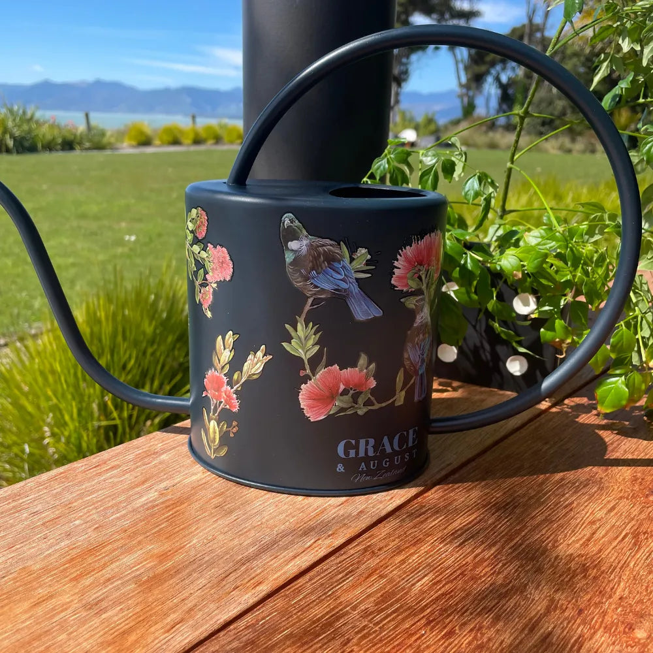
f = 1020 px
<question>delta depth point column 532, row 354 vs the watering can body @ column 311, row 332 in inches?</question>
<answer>5.3</answer>
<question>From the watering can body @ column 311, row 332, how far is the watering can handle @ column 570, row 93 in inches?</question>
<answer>6.0</answer>
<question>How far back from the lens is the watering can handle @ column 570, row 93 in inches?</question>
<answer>17.3</answer>
